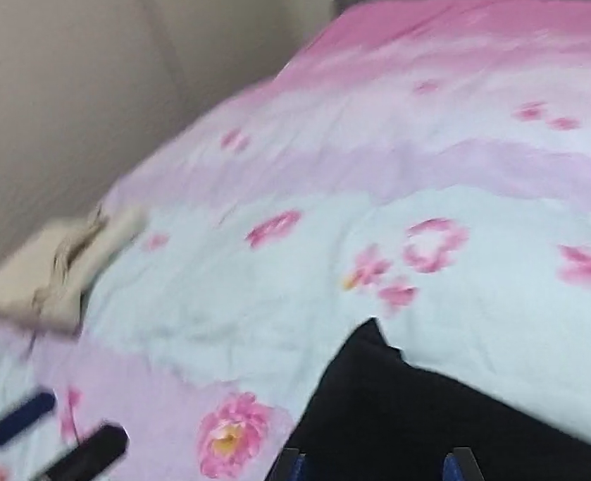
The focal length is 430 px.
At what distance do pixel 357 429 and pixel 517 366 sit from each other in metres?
0.124

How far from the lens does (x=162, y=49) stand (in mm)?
1694

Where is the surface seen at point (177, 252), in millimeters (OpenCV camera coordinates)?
(-173, 12, 627)

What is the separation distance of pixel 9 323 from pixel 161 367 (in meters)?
0.438

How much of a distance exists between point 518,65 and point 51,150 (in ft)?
4.625

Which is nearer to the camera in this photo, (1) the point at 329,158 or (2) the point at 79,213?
(1) the point at 329,158

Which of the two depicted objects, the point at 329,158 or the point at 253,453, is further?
the point at 329,158

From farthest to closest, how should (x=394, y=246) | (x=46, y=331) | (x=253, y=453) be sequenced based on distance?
(x=46, y=331)
(x=394, y=246)
(x=253, y=453)

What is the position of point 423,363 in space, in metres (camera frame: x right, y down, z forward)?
(0.097, 0.093, 0.310)

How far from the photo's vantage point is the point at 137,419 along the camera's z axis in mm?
393

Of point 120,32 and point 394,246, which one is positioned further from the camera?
point 120,32

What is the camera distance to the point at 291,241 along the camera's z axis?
47.7 centimetres

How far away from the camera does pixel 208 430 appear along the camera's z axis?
0.352m

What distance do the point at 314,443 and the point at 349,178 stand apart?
0.370m

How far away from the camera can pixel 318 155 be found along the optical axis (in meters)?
0.654

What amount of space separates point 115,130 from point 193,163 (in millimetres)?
893

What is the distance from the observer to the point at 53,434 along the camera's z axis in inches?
15.51

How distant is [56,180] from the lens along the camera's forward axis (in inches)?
53.54

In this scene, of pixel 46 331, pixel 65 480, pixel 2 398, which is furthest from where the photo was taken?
pixel 46 331

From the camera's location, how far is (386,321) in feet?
1.173

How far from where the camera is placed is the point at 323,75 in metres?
1.176

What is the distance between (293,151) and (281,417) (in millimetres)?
474

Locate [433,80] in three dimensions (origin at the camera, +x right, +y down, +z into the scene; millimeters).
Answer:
(252, -328, 788)
